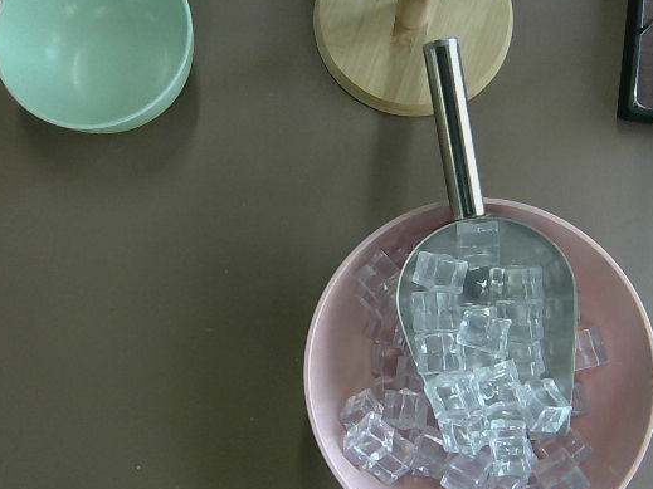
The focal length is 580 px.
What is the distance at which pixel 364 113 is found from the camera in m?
0.446

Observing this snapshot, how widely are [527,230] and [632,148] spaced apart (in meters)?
0.180

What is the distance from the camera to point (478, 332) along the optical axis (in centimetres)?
33.3

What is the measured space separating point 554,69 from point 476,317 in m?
0.226

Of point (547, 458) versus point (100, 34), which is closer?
point (547, 458)

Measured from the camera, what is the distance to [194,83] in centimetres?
45.5

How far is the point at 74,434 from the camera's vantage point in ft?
1.382

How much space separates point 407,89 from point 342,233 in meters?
0.117

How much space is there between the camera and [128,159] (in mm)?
448

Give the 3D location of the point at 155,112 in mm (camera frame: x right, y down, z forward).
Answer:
(-117, -90, 407)

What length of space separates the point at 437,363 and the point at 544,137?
0.208m

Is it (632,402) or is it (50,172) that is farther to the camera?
(50,172)

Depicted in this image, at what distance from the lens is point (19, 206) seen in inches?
17.58

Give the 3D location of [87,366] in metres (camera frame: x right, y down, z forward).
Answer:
(-0.173, 0.089, 0.428)

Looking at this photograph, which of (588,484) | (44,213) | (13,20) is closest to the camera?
(588,484)

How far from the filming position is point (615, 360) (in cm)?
35.1

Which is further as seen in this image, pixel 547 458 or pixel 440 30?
pixel 440 30

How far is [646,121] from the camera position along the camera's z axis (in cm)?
43.0

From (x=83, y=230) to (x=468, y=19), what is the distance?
0.329 metres

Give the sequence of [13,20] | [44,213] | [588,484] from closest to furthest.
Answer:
[588,484] → [13,20] → [44,213]

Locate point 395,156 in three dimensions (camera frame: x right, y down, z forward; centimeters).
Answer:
(5.2, -6.7, 44.0)

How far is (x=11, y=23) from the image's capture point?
1.360ft

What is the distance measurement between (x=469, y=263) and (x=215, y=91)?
241 millimetres
